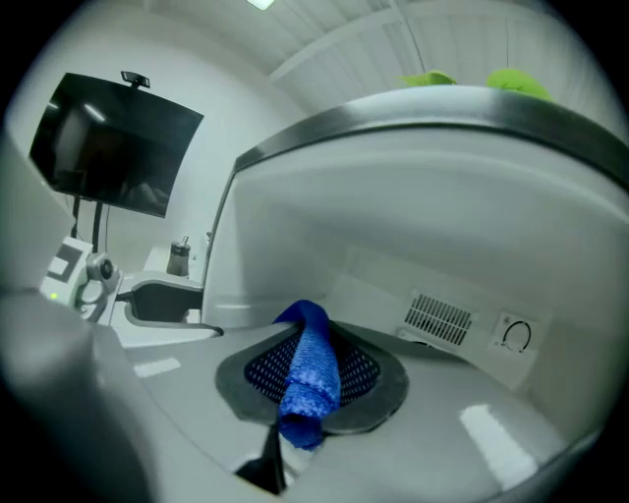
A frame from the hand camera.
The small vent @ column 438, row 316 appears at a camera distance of 16.1 cm.
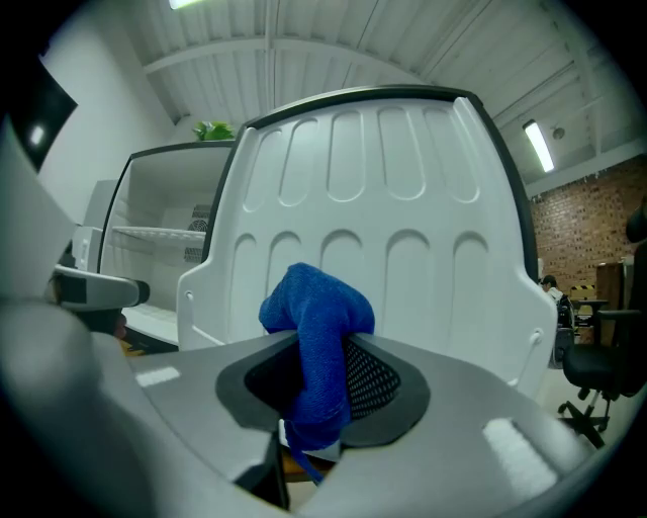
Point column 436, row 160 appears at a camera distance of 12.6 cm.
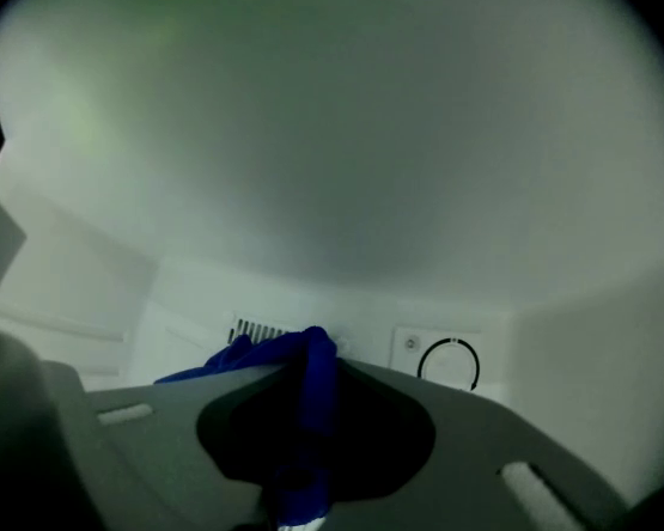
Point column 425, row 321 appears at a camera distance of 11.0 cm.
